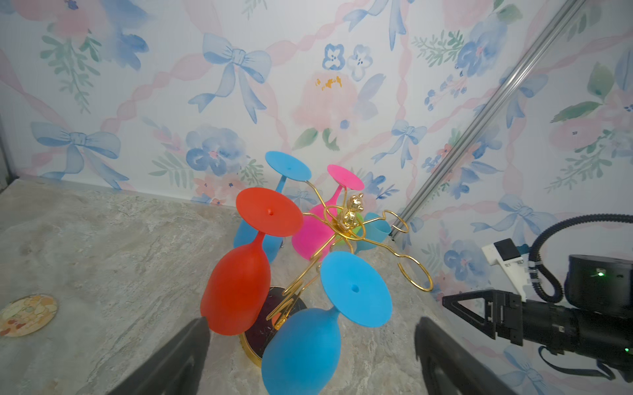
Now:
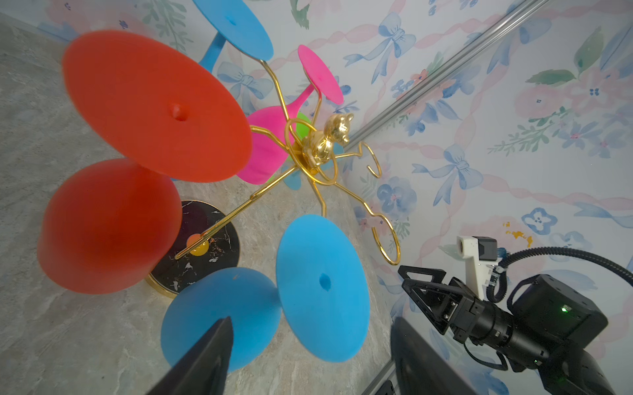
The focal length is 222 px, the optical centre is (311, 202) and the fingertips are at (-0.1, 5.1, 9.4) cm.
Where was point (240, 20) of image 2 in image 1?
[293, 166]
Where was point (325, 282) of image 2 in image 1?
[356, 289]
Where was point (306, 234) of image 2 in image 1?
[339, 262]
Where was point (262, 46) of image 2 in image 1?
[305, 174]
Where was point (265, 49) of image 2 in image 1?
[307, 174]
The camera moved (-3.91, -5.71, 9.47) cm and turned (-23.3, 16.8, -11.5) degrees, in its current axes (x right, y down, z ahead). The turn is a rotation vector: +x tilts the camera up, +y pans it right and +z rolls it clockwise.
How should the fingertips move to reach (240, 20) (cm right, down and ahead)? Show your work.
In image 1: (293, 166)
Lens distortion: small, but non-square pixels can throw off triangulation
Estimated depth: about 17.7 cm
Right of the camera: about -5.6 cm
Down from the camera: about -13.6 cm
From the fingertips = (right, down, depth) - fingertips = (-5.6, -13.6, 17.7) - (-0.1, 5.1, 9.4) = (-5.5, -18.7, 8.3) cm
Between the fingers? no
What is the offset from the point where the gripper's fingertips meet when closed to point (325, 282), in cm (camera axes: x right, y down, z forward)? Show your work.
In image 1: (356, 289)
Lens distortion: small
Without the rotation = (356, 289) rotated by (23.3, -16.8, 11.5) degrees = (281, 195)
Shift in y = 195 - 282 = -87 px
Pixels from centre = 195 - 202 = -7 px
Depth = (focal length * move down - pixels from centre * move ahead) / shift = (222 * (-5.71) - (-7) * 9.47) / (-87) = (-1267.62 - (-66.29)) / (-87) = -1201.33 / (-87) = 13.8 cm
Right of the camera: about 0.9 cm
Down from the camera: about 4.6 cm
From the fingertips = (right, down, depth) - fingertips = (0.9, 4.6, 13.8) - (-0.1, 5.1, 9.4) = (1.0, -0.5, 4.4) cm
Between the fingers? no
